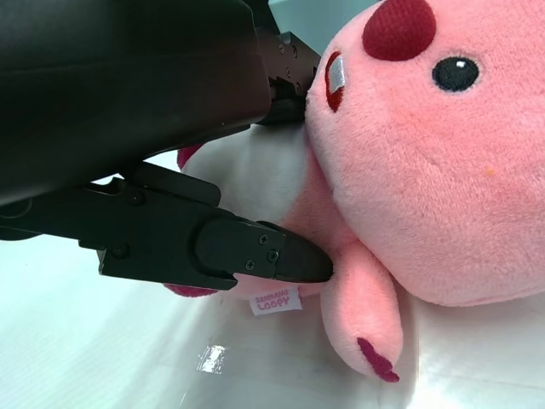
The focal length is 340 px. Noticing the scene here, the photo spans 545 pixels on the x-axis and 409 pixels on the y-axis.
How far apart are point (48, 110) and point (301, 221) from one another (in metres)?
0.073

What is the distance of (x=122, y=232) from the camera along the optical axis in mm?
76

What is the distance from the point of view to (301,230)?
109mm

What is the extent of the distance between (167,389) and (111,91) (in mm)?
127

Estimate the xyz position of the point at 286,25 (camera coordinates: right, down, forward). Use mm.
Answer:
(7, -140, 262)

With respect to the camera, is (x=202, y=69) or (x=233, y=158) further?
(x=233, y=158)

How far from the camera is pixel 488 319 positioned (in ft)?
0.382

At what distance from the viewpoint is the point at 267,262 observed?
0.097m

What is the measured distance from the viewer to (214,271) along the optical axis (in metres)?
0.091

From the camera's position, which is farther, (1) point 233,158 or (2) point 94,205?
(1) point 233,158

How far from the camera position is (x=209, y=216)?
3.46 inches

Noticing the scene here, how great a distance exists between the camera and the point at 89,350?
17.9 centimetres

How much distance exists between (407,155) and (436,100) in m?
0.015

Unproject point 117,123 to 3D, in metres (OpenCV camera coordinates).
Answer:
(-0.029, -0.015, 0.061)

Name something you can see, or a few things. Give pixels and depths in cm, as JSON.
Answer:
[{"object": "doll", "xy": [426, 163], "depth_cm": 8.1}]

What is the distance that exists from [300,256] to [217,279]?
26mm

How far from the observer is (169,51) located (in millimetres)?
65
